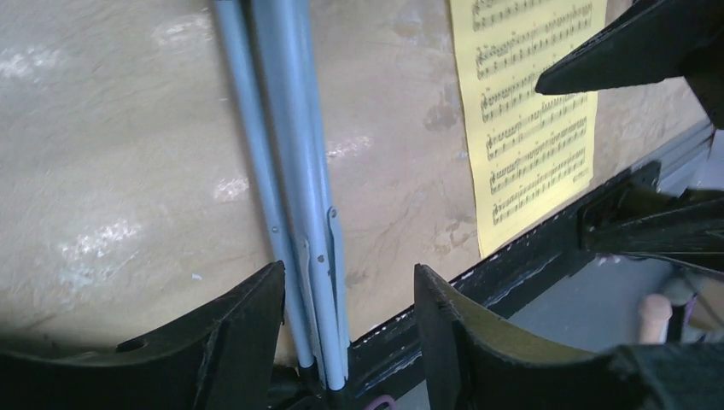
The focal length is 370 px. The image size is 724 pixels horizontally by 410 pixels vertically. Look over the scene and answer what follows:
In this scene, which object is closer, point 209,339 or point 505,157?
point 209,339

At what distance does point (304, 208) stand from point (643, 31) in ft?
0.65

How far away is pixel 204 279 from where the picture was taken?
0.26 metres

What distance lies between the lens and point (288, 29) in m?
0.19

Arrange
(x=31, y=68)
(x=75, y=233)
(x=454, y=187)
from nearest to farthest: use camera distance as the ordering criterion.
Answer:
(x=31, y=68) < (x=75, y=233) < (x=454, y=187)

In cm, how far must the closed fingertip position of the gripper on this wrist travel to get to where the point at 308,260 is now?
10.6

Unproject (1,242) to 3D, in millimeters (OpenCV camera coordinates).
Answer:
(-197, 18, 196)

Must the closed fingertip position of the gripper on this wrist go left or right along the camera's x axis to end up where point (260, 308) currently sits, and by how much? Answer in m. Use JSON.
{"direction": "left", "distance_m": 0.024}

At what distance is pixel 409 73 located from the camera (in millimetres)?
292

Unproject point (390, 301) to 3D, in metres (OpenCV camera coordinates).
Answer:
(0.023, 0.094, 0.370)

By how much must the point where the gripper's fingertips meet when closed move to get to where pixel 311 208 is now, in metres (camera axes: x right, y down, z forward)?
(-0.028, -0.024, 0.083)

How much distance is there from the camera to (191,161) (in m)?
0.23

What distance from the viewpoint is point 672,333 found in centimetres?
78.2

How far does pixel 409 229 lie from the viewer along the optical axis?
0.35m

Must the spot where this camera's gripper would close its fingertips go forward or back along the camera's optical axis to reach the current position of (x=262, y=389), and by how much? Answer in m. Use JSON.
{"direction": "back", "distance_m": 0.035}

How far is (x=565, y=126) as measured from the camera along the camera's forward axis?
0.42 m

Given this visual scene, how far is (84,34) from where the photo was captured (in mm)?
185

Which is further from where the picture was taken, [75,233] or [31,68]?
[75,233]

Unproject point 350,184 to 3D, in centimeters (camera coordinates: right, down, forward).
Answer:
(-1.4, -2.0, 29.8)

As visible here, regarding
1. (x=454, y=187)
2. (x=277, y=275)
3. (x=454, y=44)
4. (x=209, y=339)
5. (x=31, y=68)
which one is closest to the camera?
(x=209, y=339)

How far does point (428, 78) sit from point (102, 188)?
0.798 ft

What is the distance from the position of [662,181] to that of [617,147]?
6.83 inches

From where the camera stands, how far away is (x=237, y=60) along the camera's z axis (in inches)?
8.27

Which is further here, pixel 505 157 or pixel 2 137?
pixel 505 157

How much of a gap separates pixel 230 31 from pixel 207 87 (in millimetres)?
38

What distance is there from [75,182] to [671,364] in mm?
258

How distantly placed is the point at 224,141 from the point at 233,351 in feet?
0.59
